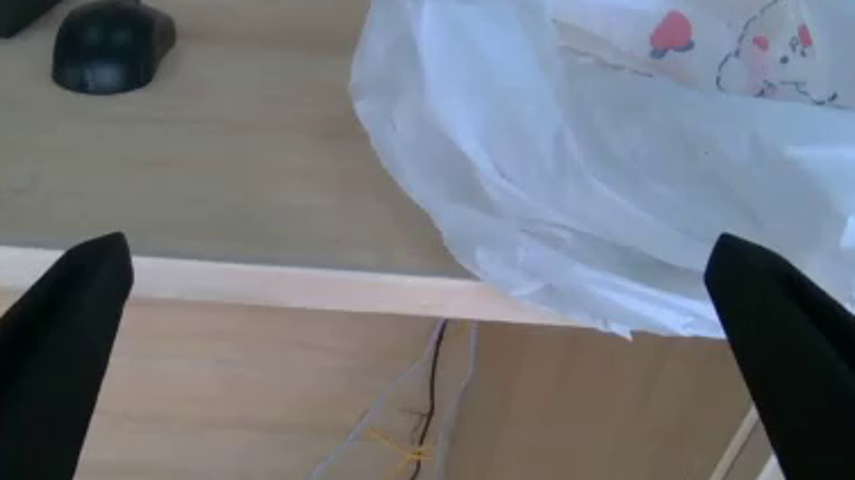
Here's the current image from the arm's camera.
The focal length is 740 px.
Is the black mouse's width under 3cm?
no
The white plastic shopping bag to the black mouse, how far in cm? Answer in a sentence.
From the white plastic shopping bag to the black mouse it is 28.5cm.
